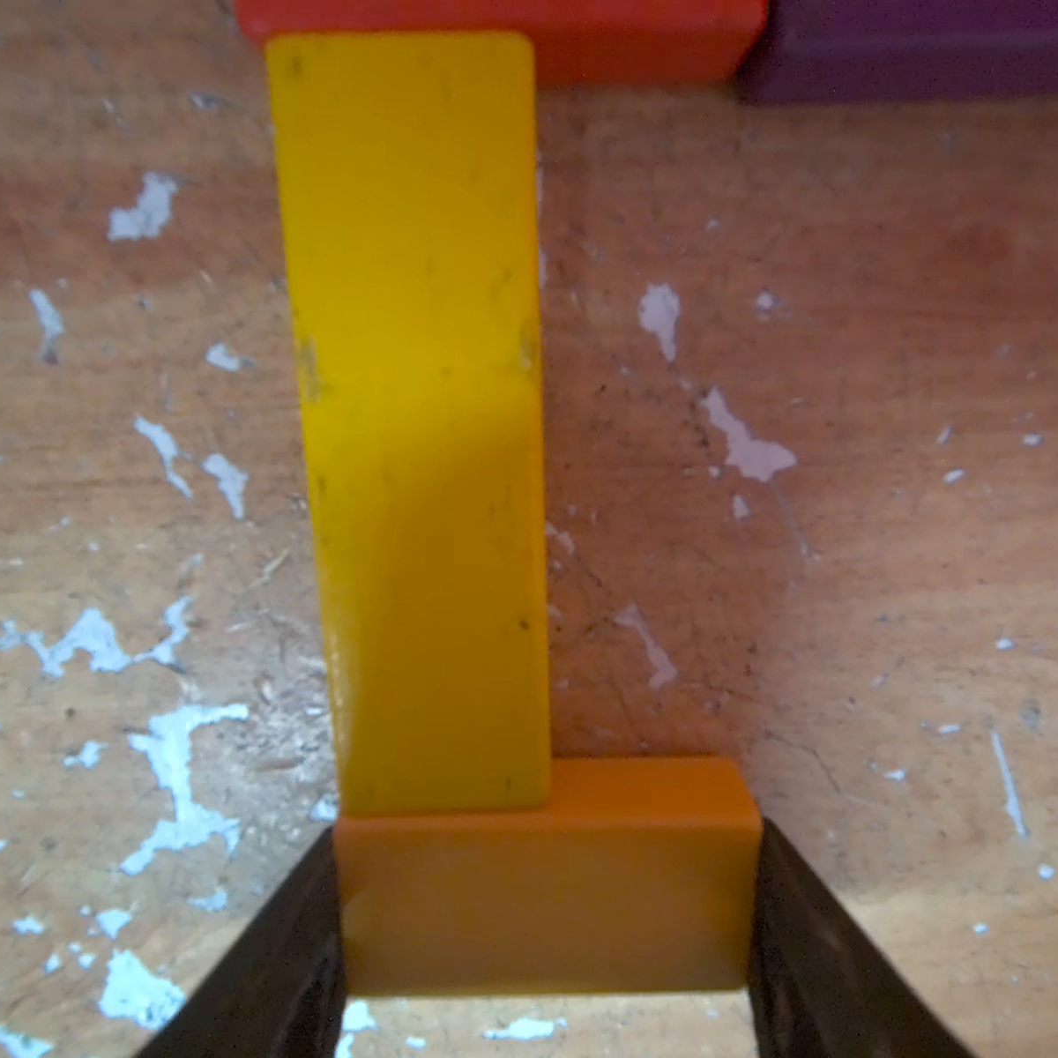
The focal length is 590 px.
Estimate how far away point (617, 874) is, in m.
0.084
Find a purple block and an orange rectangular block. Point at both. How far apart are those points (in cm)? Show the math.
Purple block: at (840, 49), depth ≈ 6.8 cm
Orange rectangular block: at (599, 890), depth ≈ 8.4 cm
Gap in the image plane ≈ 10.3 cm
Depth gap = 8.4 - 6.8 = 1.6 cm
Distance = √(gap in the image plane² + depth gap²) = √(10.3² + 1.6²) = 10.4 cm
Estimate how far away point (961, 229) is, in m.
0.084
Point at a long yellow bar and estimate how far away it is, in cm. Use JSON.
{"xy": [399, 112], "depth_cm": 6.7}
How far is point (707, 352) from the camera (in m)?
0.087
